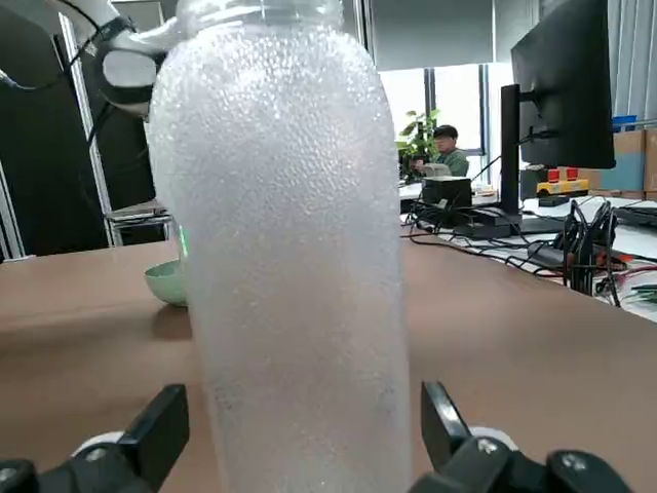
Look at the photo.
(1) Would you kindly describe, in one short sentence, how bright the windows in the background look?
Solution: The windows look very bright and washed out.
(2) What's the distance to pixel x=195, y=399 from the camera position in inches?
Solution: 13.7in
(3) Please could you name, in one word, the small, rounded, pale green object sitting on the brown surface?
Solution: Bowl
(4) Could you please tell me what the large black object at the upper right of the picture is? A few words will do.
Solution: A computer monitor
